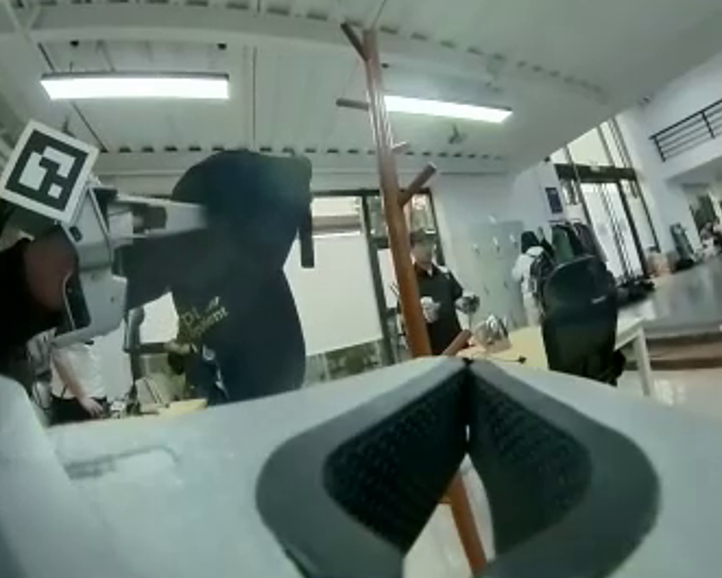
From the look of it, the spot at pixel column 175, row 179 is 11 feet from the camera.
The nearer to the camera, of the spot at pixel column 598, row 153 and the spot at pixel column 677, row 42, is the spot at pixel column 677, row 42.
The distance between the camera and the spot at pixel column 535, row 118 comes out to 10 feet.
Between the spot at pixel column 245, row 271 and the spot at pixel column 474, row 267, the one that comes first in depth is the spot at pixel column 245, row 271.
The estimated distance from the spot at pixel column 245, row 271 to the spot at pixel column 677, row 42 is 12 feet.
